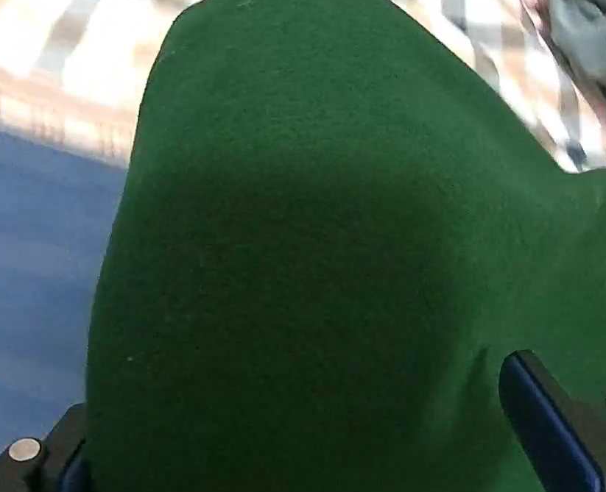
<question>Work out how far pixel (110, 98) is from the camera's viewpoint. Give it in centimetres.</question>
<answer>24.8 centimetres</answer>
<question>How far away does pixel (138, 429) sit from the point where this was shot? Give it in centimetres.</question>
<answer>7.8 centimetres</answer>
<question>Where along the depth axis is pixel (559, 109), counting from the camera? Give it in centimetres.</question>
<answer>41.7 centimetres</answer>
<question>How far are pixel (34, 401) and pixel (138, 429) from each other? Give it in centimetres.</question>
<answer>14.4 centimetres</answer>
